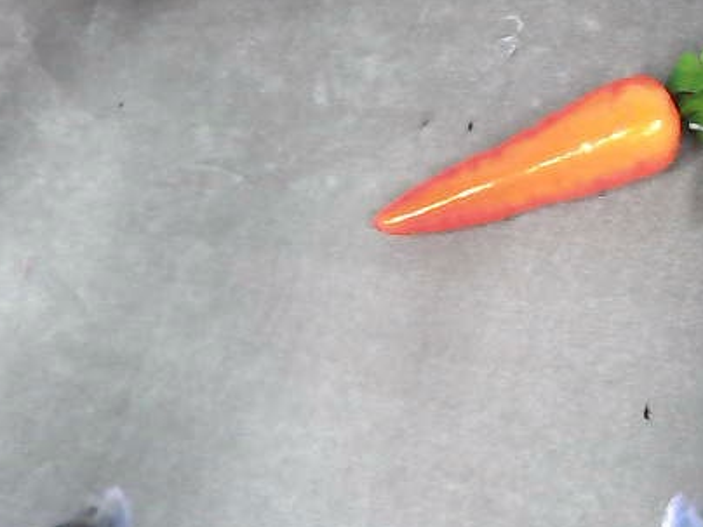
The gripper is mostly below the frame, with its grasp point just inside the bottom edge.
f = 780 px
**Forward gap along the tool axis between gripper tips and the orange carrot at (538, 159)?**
9.1 in

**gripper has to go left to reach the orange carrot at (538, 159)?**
No

